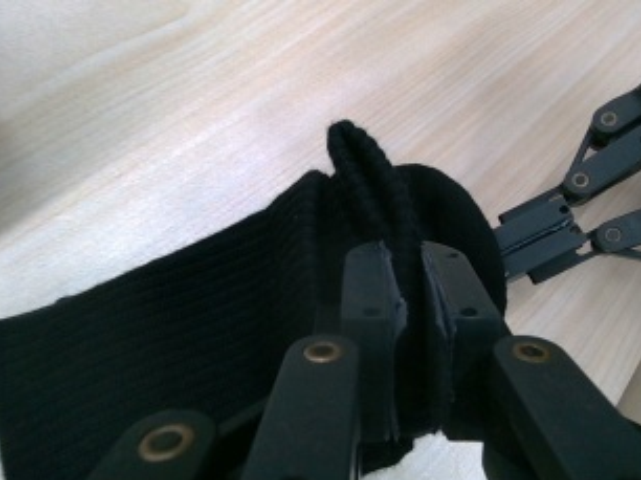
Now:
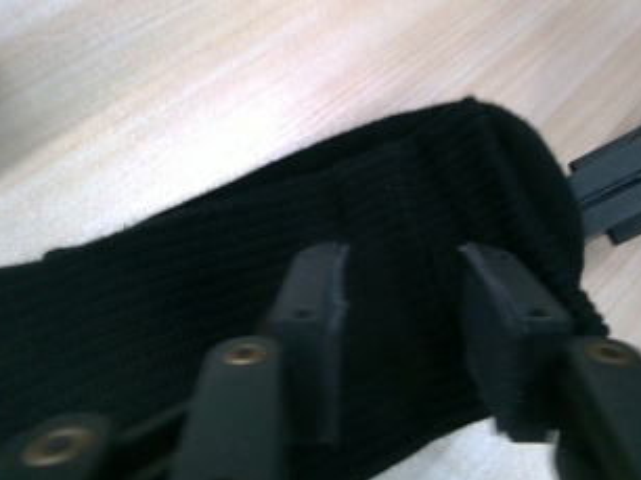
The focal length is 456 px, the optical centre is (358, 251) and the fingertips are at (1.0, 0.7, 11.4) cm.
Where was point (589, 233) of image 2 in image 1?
[512, 275]
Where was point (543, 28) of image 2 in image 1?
[482, 94]
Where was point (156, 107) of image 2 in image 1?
[147, 167]
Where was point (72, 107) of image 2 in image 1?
[74, 168]
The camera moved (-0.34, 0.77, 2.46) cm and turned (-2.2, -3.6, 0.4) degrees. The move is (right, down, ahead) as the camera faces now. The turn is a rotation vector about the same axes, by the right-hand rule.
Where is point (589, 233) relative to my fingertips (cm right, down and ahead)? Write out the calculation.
In image 1: (512, 275)
Lens distortion: small
Without the rotation = (512, 275) rotated by (2.2, 3.6, -0.4) degrees = (545, 257)
Shift in x = 545 - 589 = -44 px
Pixels from centre = 545 - 358 = 187 px
Depth = (focal length · move right - pixels from centre · move ahead) / shift = (456 · (-0.34) - 187 · 2.46) / (-44) = (-155.04 - 460.02) / (-44) = -615.06 / (-44) = 14.0 cm
Right of the camera = (x - centre x) · depth / focal length = (589 - 358) · 14.0 / 456 = 7.1 cm
Down from the camera = (y - centre y) · depth / focal length = (233 - 251) · 14.0 / 456 = -0.6 cm
Offset = (right, down, depth) - fingertips = (7.1, -0.6, 14.0) - (1.0, 0.7, 11.4) = (6.1, -1.3, 2.6) cm
Between the fingers? no
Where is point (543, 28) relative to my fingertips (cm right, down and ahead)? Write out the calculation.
In image 1: (482, 94)
Lens distortion: small
Without the rotation = (482, 94) rotated by (2.2, 3.6, -0.4) degrees = (514, 70)
Shift in y = 70 - 28 = 42 px
Pixels from centre = 70 - 251 = -181 px
Depth = (focal length · move down - pixels from centre · move ahead) / shift = (456 · 0.77 - (-181) · 2.46) / 42 = (351.12 - (-445.26)) / 42 = 796.38 / 42 = 19.0 cm
Right of the camera = (x - centre x) · depth / focal length = (543 - 358) · 19.0 / 456 = 7.7 cm
Down from the camera = (y - centre y) · depth / focal length = (28 - 251) · 19.0 / 456 = -9.3 cm
Offset = (right, down, depth) - fingertips = (7.7, -9.3, 19.0) - (1.0, 0.7, 11.4) = (6.7, -10.0, 7.6) cm
Between the fingers? no
